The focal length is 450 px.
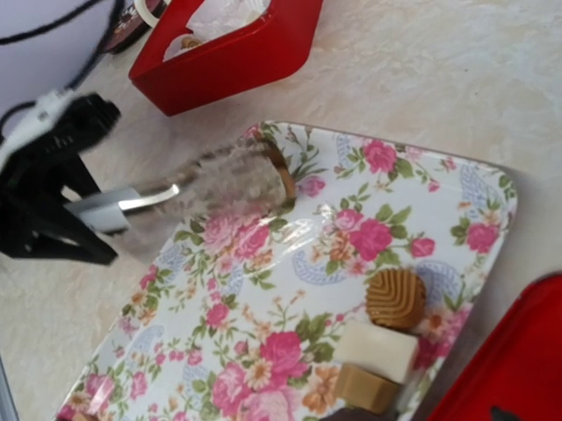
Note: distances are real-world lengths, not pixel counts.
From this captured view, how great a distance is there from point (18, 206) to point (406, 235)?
9.38 inches

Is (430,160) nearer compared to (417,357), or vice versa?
(417,357)

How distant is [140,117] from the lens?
0.510m

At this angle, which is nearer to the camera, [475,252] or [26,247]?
[475,252]

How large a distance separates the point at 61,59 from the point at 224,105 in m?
0.505

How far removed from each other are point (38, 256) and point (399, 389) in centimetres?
26.3

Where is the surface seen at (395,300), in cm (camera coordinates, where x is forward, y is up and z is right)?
(19.9, -4.1, 5.4)

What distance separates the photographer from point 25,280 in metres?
0.466

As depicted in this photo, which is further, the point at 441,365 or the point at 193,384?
the point at 193,384

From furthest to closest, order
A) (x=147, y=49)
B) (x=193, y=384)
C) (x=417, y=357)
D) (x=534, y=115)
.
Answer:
(x=147, y=49) > (x=193, y=384) > (x=534, y=115) > (x=417, y=357)

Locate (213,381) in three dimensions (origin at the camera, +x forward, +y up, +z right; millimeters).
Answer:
(250, -99, -37)

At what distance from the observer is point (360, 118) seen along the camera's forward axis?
1.002ft

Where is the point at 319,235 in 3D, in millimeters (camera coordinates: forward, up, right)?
(267, -15, 25)

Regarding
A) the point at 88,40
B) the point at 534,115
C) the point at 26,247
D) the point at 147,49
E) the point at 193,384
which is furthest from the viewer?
the point at 88,40

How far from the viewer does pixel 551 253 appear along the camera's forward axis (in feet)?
0.616

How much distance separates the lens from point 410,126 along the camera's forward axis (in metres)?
0.276

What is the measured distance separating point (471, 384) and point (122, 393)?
0.739 feet

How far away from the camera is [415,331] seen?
0.203 metres

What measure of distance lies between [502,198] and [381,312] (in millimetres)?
82

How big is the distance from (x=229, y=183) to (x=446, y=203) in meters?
0.134

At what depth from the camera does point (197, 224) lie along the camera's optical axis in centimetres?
32.9

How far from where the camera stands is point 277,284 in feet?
0.863

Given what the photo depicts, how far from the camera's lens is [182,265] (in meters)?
0.322
